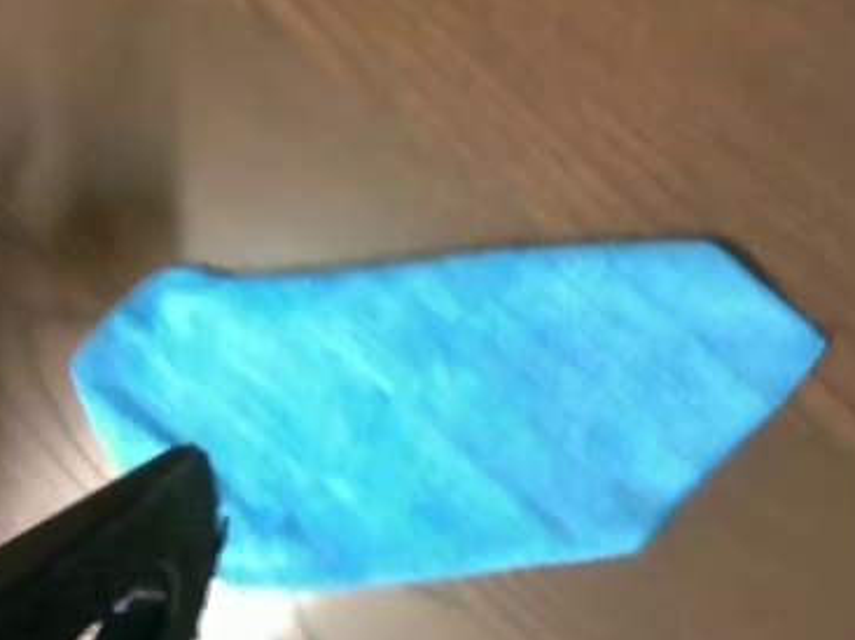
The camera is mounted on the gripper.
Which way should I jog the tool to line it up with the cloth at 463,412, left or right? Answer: left
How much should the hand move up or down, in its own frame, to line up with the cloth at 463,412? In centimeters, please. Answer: down: 18.5
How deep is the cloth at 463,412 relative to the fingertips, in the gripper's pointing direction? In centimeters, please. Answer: 25.0
